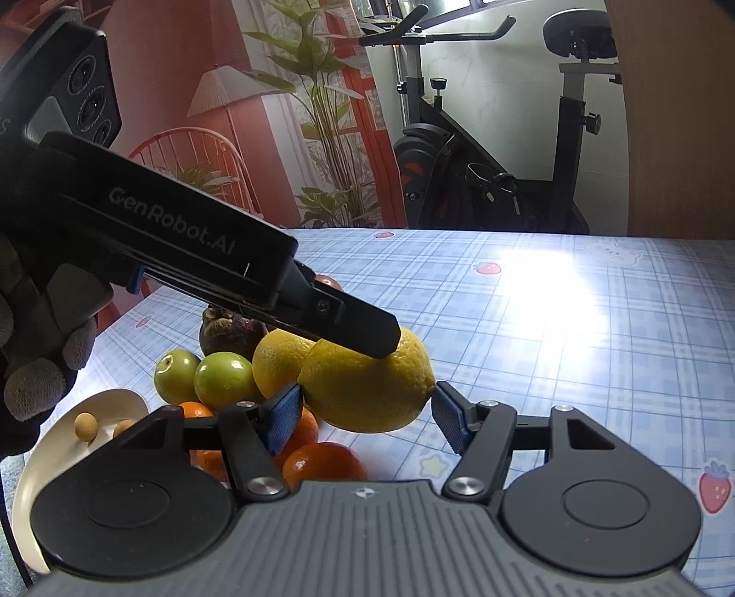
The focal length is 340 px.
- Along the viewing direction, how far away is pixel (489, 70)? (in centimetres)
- 98.5cm
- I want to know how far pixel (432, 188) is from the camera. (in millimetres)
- 1137mm
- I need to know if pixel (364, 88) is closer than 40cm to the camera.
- no
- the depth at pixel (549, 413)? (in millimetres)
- 167mm
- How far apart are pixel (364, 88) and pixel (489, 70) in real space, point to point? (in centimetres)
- 48.2cm
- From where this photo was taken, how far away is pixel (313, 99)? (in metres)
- 0.916m
